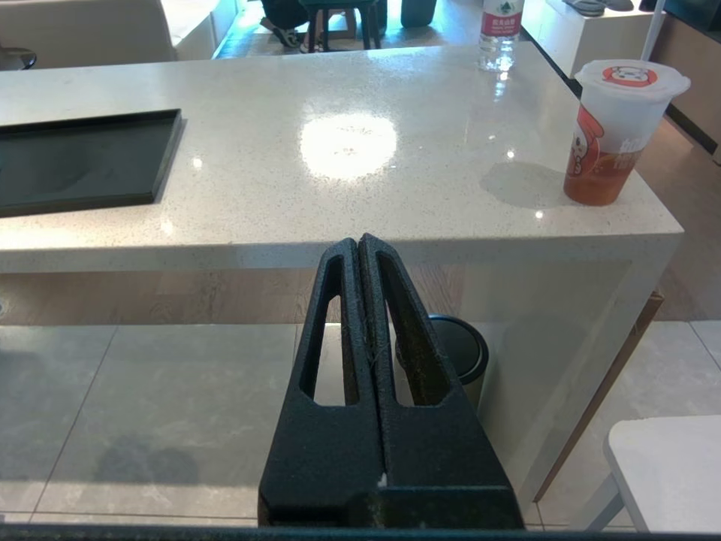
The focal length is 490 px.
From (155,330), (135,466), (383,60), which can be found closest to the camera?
(383,60)

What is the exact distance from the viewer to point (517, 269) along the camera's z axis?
936 mm

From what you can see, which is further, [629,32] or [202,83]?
[629,32]

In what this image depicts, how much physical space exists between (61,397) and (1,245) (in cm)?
97.4

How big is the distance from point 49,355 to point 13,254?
1.08 m

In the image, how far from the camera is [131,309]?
153.0cm

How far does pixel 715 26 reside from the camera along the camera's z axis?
2.31 m

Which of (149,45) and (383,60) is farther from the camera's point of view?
(149,45)

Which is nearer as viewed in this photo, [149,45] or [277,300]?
[277,300]

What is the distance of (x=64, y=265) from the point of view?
1.738 ft

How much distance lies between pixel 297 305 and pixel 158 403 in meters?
0.51

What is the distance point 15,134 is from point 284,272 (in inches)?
39.75

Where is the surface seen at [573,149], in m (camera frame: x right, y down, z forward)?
(0.236, -0.135, 0.564)

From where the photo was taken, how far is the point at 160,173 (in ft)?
1.97

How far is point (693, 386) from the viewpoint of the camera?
1369 mm

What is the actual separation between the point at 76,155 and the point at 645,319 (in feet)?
2.75

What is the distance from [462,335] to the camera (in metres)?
1.09

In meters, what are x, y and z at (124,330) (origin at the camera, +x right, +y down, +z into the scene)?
(-0.755, 0.194, 1.467)

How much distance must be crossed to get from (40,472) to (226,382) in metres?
0.51

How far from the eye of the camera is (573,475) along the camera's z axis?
1.17m

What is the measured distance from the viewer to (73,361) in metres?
1.38

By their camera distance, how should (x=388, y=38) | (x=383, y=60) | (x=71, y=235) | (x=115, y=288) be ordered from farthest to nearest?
(x=388, y=38) > (x=115, y=288) > (x=383, y=60) > (x=71, y=235)

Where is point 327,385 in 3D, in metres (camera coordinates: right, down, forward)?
(-0.097, 0.321, 1.332)
